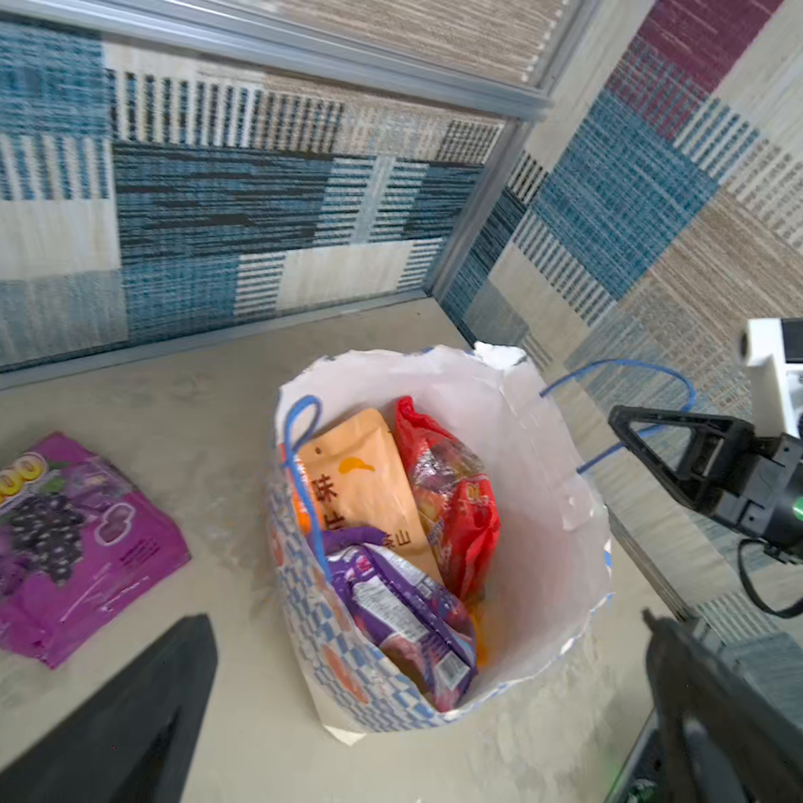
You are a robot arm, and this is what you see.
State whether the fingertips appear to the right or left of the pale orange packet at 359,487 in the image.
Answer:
right
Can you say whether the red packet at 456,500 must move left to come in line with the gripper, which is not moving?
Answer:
yes
